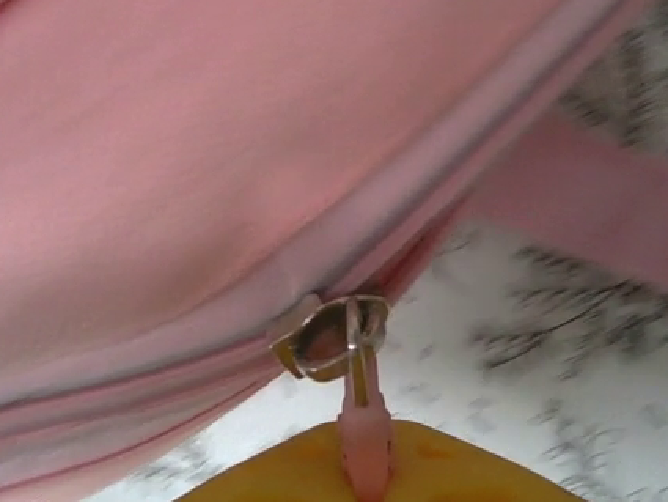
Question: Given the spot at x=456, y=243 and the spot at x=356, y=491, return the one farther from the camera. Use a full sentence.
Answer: In terms of distance to the camera, between the spot at x=456, y=243 and the spot at x=356, y=491 the larger belongs to the spot at x=456, y=243.

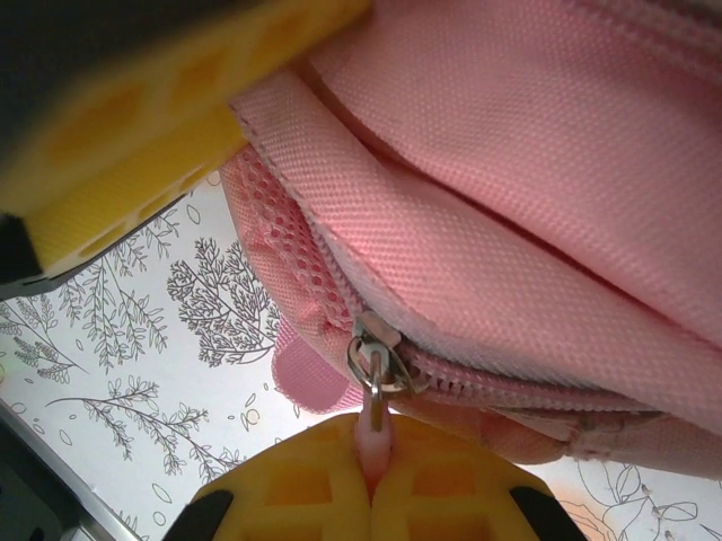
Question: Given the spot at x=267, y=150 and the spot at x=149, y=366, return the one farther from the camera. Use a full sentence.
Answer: In terms of distance to the camera, between the spot at x=267, y=150 and the spot at x=149, y=366 the larger belongs to the spot at x=149, y=366.

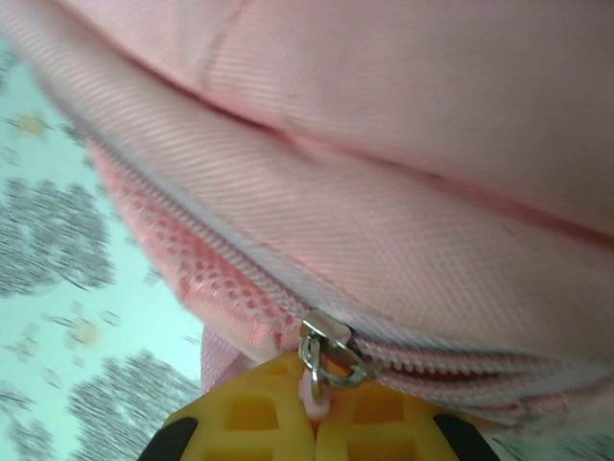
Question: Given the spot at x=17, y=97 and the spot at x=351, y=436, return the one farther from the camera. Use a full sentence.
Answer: In terms of distance to the camera, between the spot at x=17, y=97 and the spot at x=351, y=436 the larger belongs to the spot at x=17, y=97.

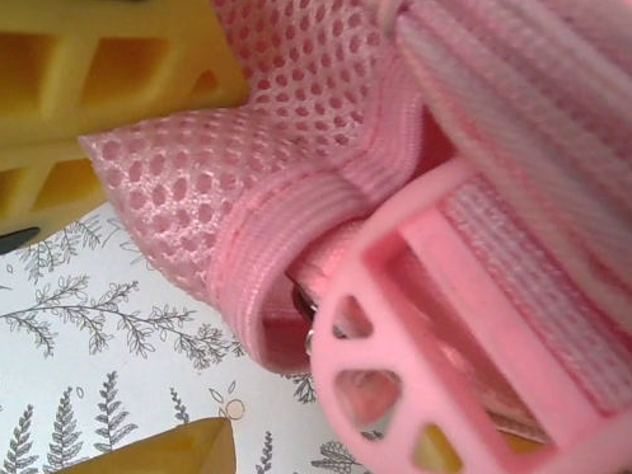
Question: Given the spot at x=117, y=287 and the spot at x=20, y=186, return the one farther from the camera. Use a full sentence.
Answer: In terms of distance to the camera, between the spot at x=117, y=287 and the spot at x=20, y=186 the larger belongs to the spot at x=117, y=287.

